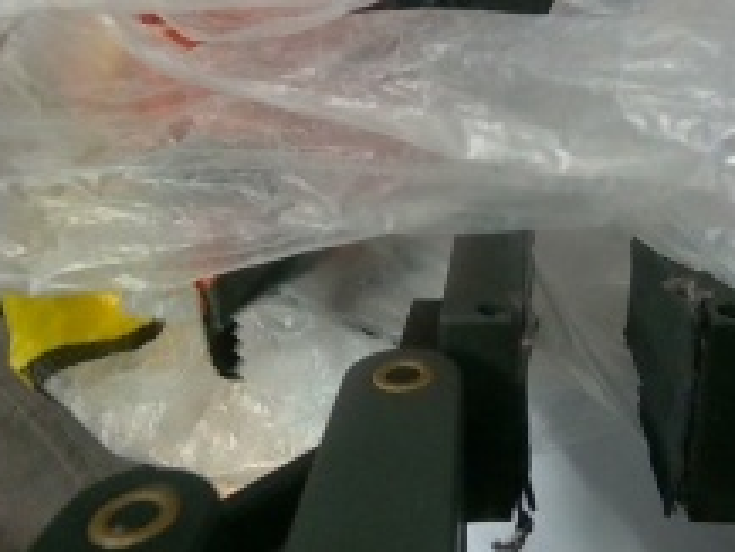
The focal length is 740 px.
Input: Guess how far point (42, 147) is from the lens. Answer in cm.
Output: about 15.1 centimetres
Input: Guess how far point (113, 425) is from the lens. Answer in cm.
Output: about 16.3 centimetres
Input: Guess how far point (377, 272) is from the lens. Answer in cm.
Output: about 14.1 centimetres
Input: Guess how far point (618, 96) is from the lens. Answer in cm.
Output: about 12.1 centimetres
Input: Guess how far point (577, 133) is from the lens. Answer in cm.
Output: about 12.1 centimetres
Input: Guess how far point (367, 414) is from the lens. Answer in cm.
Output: about 6.9 centimetres
